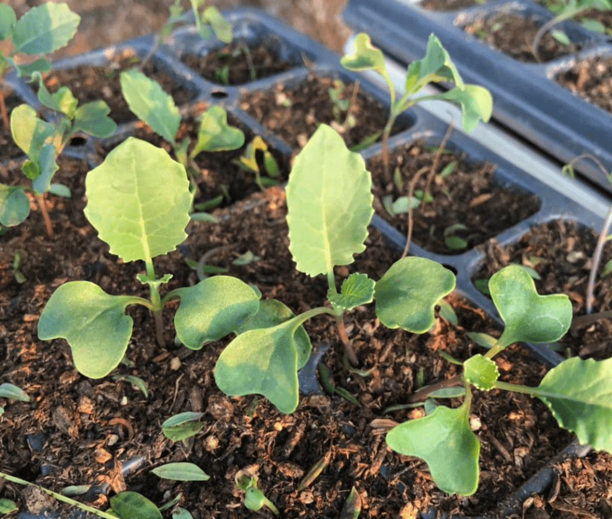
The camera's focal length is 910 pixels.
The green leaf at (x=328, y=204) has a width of 0.7 inches.
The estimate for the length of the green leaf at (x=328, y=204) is 1.3 inches.
